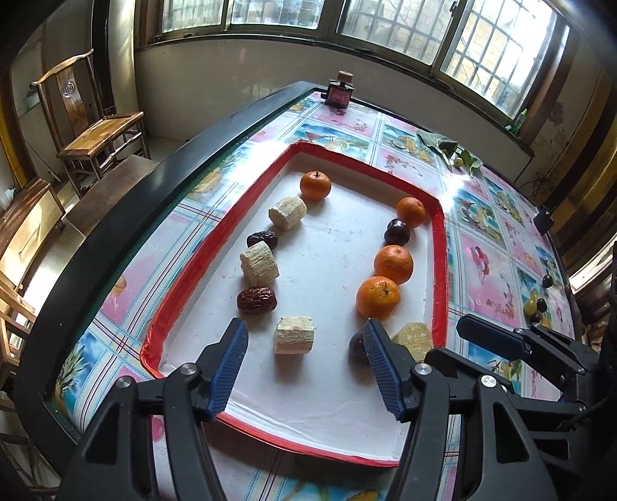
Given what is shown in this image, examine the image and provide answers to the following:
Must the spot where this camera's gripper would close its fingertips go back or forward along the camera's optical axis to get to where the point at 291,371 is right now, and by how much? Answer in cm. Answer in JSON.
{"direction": "forward", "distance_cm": 3.0}

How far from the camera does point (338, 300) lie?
0.654 feet

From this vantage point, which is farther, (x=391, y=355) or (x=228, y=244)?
(x=228, y=244)

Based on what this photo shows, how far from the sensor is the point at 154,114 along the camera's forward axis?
1.301 meters

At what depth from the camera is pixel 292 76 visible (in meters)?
1.027

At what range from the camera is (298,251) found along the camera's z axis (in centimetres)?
22.0

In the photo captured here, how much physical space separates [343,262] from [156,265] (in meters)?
0.175

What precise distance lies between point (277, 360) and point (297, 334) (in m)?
0.033

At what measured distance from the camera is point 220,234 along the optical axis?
0.622 feet

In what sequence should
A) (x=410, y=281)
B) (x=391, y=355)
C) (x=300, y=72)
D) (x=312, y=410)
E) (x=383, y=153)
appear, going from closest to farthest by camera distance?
(x=391, y=355), (x=312, y=410), (x=410, y=281), (x=383, y=153), (x=300, y=72)

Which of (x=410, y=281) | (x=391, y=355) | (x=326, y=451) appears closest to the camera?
(x=391, y=355)

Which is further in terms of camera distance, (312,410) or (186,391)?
(312,410)

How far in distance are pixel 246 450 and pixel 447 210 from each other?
388 mm

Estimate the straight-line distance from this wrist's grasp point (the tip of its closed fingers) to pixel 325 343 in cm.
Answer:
5.7

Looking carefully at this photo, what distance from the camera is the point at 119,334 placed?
0.145 m

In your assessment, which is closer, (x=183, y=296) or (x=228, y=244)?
(x=183, y=296)

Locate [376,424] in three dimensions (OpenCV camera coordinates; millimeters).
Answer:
(54, 126, 146)

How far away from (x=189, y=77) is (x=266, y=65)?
0.548 meters

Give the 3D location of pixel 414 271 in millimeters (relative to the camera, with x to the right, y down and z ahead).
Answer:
(115, 12, 234)

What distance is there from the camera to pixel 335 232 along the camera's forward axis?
0.786 ft

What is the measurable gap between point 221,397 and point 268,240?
0.478 ft

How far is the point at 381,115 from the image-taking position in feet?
1.644

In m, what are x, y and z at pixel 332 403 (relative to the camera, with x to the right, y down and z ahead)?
(0.019, 0.105, 0.151)

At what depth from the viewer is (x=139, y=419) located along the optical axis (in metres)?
0.050

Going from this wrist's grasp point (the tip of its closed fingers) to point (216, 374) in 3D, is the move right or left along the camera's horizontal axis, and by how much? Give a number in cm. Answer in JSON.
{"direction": "left", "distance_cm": 3.2}

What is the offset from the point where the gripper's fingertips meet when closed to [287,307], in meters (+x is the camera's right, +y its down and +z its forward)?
(-0.014, 0.003, 0.057)

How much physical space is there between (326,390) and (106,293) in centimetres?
20.8
